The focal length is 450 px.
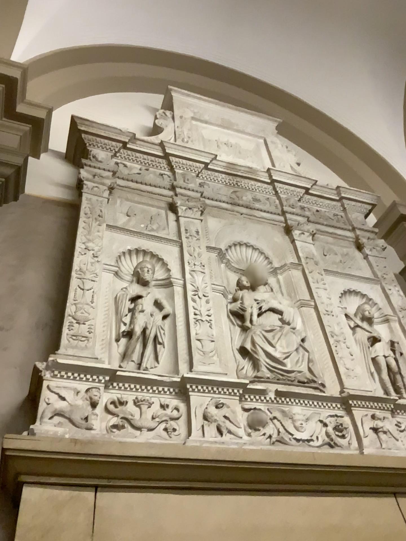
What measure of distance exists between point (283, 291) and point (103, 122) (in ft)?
5.43

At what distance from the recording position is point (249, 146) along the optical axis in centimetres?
357

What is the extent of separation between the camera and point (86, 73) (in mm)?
3592

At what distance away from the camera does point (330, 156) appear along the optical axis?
4.38 m

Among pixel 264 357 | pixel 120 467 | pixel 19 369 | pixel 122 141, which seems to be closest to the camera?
pixel 120 467

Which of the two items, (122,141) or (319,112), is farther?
(319,112)

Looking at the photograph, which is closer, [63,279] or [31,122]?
[63,279]

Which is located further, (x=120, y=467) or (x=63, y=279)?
(x=63, y=279)

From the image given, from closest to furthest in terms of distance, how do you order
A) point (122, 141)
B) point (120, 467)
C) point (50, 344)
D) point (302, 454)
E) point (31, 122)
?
point (120, 467) → point (302, 454) → point (50, 344) → point (31, 122) → point (122, 141)

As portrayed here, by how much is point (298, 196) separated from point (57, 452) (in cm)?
247

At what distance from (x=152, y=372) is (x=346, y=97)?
11.3 ft

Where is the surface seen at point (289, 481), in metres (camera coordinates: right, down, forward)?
(0.32, 0.79, 1.69)

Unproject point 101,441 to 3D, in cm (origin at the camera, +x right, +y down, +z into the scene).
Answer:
(-34, 58, 152)

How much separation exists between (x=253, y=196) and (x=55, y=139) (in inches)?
53.7

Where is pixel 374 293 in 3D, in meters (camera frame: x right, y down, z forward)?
(1.08, 0.15, 2.87)

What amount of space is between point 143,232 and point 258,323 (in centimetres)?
82

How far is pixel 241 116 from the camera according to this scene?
3.84 meters

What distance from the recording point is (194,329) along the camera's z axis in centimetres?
215

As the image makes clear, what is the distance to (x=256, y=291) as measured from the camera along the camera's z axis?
2559mm

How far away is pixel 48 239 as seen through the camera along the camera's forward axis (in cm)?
249

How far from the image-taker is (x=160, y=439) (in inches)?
65.9

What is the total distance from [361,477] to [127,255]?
1.49m

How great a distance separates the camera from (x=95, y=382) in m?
1.74
